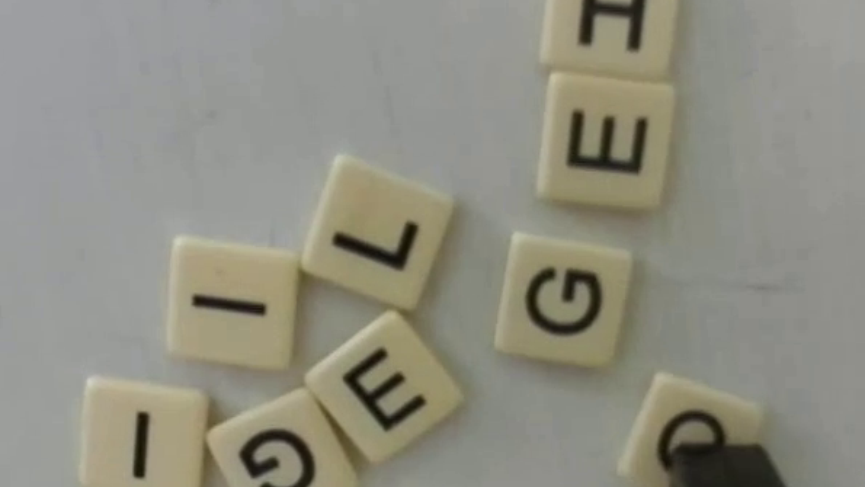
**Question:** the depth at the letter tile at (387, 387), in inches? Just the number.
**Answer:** 6.6

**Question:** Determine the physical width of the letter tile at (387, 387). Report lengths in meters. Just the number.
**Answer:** 0.020

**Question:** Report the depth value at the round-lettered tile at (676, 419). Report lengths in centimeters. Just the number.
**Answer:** 17.6

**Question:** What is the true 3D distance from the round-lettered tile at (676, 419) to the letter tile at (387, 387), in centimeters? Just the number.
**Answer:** 4.8

